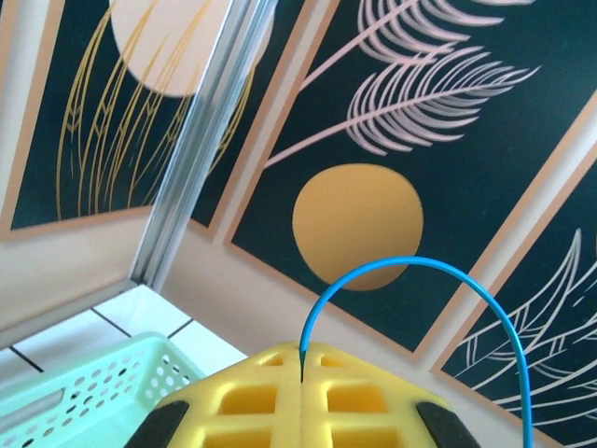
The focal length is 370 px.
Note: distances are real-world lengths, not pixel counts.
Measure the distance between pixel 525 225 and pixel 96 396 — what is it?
0.492 m

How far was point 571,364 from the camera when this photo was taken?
45.2cm

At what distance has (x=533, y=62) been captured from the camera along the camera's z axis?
0.409 m

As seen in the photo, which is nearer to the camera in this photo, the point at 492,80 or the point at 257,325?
the point at 492,80

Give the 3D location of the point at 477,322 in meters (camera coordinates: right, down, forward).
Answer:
(0.235, 0.125, 0.477)

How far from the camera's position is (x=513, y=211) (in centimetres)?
44.2

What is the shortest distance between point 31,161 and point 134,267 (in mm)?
279

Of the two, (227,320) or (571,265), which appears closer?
(571,265)

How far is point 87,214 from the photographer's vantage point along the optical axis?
431mm

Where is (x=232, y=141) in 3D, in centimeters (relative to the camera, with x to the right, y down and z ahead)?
(-9.3, -12.3, 53.5)

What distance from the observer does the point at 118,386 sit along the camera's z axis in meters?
0.344

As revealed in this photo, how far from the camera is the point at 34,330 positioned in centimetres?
40.8

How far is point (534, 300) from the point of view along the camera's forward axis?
0.452m

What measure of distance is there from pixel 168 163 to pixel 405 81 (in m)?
0.338

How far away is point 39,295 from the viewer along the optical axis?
0.423 m

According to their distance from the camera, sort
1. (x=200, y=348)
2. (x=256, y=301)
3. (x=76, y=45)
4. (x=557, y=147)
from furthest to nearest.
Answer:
(x=256, y=301) → (x=200, y=348) → (x=557, y=147) → (x=76, y=45)

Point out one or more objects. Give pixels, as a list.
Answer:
- thin blue cable (418, 260)

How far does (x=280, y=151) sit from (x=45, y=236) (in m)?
0.300
